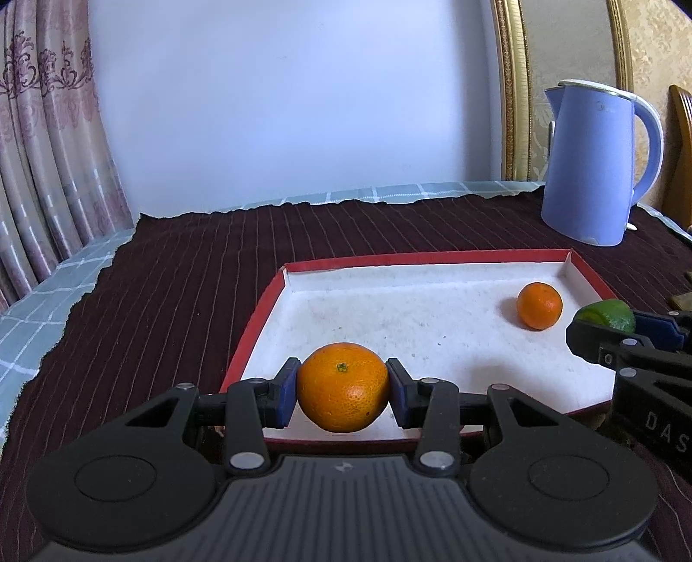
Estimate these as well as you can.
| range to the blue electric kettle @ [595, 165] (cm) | 31.1 |
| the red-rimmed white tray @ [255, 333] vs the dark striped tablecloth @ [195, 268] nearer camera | red-rimmed white tray |
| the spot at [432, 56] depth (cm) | 62.0 |
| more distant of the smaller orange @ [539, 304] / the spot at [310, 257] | spot at [310, 257] |
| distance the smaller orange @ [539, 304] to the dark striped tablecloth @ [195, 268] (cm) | 40.7 |
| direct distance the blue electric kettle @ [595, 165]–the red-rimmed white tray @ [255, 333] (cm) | 45.6 |
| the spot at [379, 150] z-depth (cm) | 78.3 |
